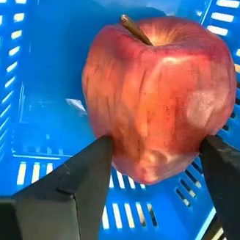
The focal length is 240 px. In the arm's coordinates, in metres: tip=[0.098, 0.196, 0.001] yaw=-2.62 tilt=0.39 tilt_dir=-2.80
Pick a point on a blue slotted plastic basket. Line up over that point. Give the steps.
Blue slotted plastic basket: at (1, 93)
Spot straight below the gripper: (162, 148)
Offset right in the image ≈ -0.068 m
Offset up in the image ≈ 0.016 m
Image right, in the arm's axes = (cos(yaw), sin(yaw)) = (cos(-2.62), sin(-2.62)) = (-0.867, -0.498)
Image up, in the arm's axes = (-sin(yaw), cos(yaw)) = (0.498, -0.867)
Move = offset right × image right + offset up × image up = -0.068 × (-0.867, -0.498) + 0.016 × (0.498, -0.867) = (0.067, 0.020) m
Target = tip + move = (0.098, 0.196) + (0.067, 0.020) = (0.165, 0.216) m
Length of the move = √(0.067² + 0.020²) = 0.070 m
Lined up before moving (within 0.02 m)? 0.070 ≥ 0.02, so no
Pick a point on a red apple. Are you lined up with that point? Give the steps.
Red apple: at (158, 97)
Spot straight below the gripper: (162, 148)
Offset right in the image ≈ -0.007 m
Offset up in the image ≈ 0.030 m
Image right, in the arm's axes = (cos(yaw), sin(yaw)) = (cos(-2.62), sin(-2.62)) = (-0.867, -0.498)
Image up, in the arm's axes = (-sin(yaw), cos(yaw)) = (0.498, -0.867)
Move = offset right × image right + offset up × image up = -0.007 × (-0.867, -0.498) + 0.030 × (0.498, -0.867) = (0.021, -0.023) m
Target = tip + move = (0.098, 0.196) + (0.021, -0.023) = (0.119, 0.173) m
Length of the move = √(0.021² + (-0.023)²) = 0.031 m
Lined up (within 0.02 m)? 0.031 ≥ 0.02, so no
